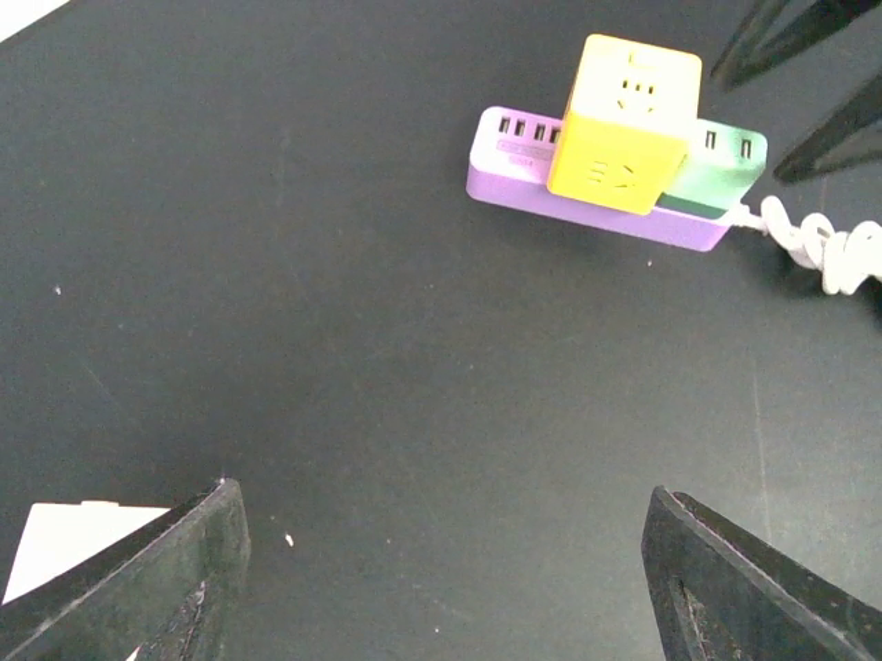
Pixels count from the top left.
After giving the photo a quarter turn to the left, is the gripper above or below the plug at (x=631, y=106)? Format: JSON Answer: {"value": "below"}
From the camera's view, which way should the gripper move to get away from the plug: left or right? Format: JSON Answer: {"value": "left"}
